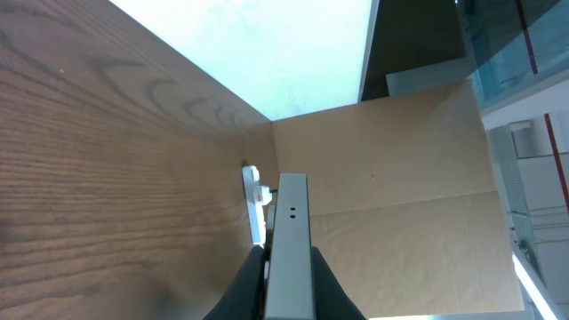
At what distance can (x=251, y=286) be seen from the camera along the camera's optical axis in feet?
0.220

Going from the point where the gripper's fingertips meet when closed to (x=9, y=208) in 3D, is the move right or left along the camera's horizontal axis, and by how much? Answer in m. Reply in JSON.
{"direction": "left", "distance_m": 0.218}

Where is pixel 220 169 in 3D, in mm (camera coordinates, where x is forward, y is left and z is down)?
(642, 146, 20)

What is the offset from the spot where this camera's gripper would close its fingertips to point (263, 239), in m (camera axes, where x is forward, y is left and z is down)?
(0.672, 0.061, 0.177)

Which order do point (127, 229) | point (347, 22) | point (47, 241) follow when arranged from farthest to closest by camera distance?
point (347, 22)
point (127, 229)
point (47, 241)

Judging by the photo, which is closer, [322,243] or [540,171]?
[322,243]

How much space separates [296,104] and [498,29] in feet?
9.863

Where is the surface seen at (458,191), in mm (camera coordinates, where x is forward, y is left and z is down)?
(1021, -610, 111)

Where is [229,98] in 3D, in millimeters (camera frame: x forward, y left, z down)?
(771, 152, -166)

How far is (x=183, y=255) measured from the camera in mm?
445

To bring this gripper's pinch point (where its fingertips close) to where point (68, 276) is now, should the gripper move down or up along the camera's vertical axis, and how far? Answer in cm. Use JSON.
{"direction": "down", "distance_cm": 7.3}

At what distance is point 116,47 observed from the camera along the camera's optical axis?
0.375 m

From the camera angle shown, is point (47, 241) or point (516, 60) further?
point (516, 60)

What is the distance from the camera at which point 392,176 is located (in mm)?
1079

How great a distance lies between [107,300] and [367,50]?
632mm

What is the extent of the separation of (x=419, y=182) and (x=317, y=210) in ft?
1.281

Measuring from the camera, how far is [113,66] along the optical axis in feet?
1.194

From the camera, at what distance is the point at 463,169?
3.347 feet

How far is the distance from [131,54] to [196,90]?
0.185 meters

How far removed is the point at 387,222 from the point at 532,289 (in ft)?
9.205

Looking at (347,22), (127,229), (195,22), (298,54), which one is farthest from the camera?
(298,54)

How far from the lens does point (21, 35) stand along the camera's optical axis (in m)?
0.257

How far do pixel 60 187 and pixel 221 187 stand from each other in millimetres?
366

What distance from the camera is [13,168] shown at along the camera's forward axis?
0.766ft

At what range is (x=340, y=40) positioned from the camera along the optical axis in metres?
0.559

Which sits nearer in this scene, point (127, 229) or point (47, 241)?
point (47, 241)

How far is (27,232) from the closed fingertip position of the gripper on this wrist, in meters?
0.256
